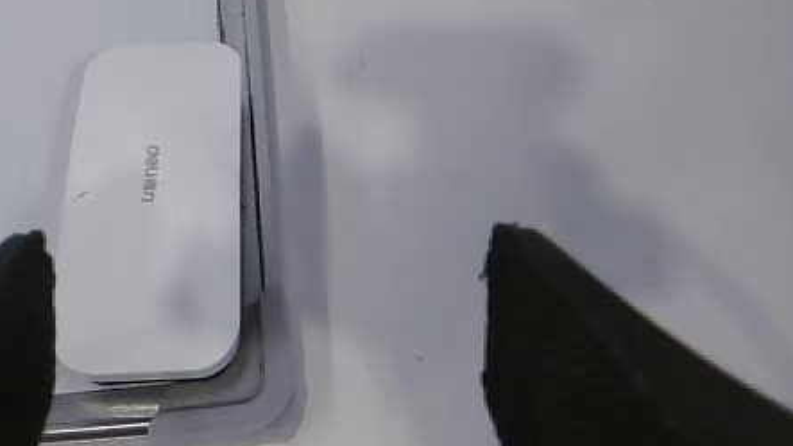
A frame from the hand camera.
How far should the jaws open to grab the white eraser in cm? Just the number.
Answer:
6.2
